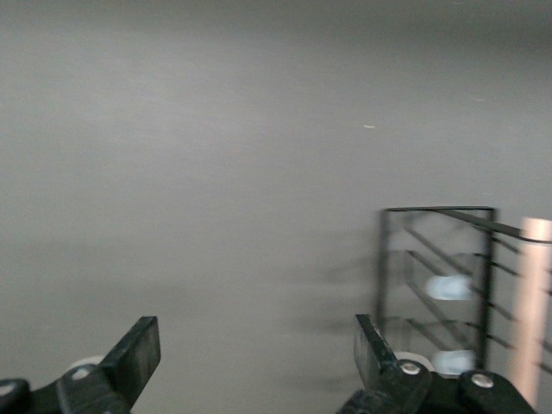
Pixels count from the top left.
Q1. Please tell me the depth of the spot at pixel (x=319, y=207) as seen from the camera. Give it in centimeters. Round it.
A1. 41 cm

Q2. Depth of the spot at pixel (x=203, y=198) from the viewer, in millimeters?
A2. 421 mm

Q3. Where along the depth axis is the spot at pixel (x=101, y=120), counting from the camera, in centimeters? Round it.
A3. 42 cm

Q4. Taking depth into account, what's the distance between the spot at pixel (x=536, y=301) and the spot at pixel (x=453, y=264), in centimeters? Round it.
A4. 18 cm

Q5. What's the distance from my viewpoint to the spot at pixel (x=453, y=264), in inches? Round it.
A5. 16 in

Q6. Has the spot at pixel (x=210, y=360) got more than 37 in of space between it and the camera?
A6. no

